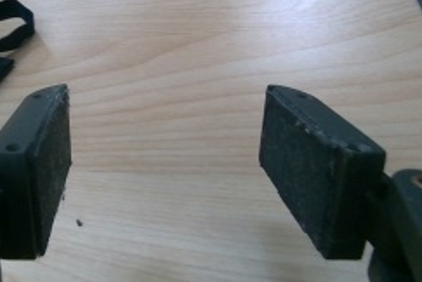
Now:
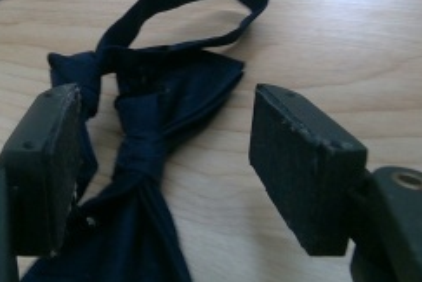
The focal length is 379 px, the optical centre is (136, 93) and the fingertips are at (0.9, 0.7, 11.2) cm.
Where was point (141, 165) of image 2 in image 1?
out of view
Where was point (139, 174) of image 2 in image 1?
out of view
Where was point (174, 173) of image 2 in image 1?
out of view
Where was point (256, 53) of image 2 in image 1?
[27, 52]
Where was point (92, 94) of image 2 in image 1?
out of view
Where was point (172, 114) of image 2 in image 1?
out of view
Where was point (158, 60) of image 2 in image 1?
out of view
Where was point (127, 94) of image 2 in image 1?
out of view
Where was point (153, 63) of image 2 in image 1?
out of view
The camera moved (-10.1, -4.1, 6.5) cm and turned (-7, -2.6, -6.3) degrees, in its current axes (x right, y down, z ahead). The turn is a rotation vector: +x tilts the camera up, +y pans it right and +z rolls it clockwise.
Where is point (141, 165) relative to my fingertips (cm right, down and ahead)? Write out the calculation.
Same point in image 1: out of view, so can't triangulate
Depth ≈ 11.1 cm
Right of the camera = (x - centre x) · depth / focal length = (141 - 136) · 11.1 / 379 = 0.1 cm
Down from the camera = (y - centre y) · depth / focal length = (165 - 93) · 11.1 / 379 = 2.1 cm
From the fingertips = (right, down, depth) - fingertips = (0.1, 2.1, 11.1) - (0.9, 0.7, 11.2) = (-0.8, 1.4, -0.1) cm
If I closed now, would that point be between the fingertips? maybe
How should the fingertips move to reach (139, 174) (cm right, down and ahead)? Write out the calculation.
Same point in image 1: out of view, so can't triangulate
Depth ≈ 10.8 cm
Right of the camera = (x - centre x) · depth / focal length = (139 - 136) · 10.8 / 379 = 0.1 cm
Down from the camera = (y - centre y) · depth / focal length = (174 - 93) · 10.8 / 379 = 2.3 cm
From the fingertips = (right, down, depth) - fingertips = (0.1, 2.3, 10.8) - (0.9, 0.7, 11.2) = (-0.8, 1.6, -0.4) cm
If I closed now, would that point be between the fingertips? maybe
